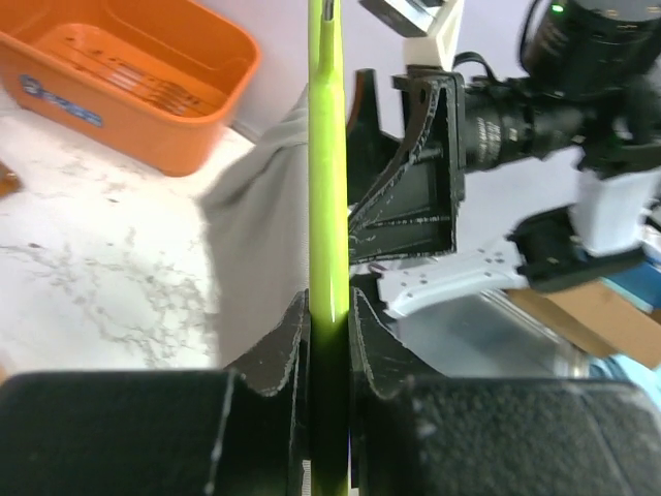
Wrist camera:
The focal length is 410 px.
### Quick one: depth of the spot at x=184, y=255? Roughly is fine. Reply in plain English.
Approximately 66 cm.

### What's the distance from my viewpoint to the spot at x=626, y=255? Roughly is fine. Reply in plain English.
That's 47 cm.

### What's nearer the camera in this picture, the spot at x=335, y=243 or the spot at x=133, y=116? Reply in plain English.
Pretty sure it's the spot at x=335, y=243.

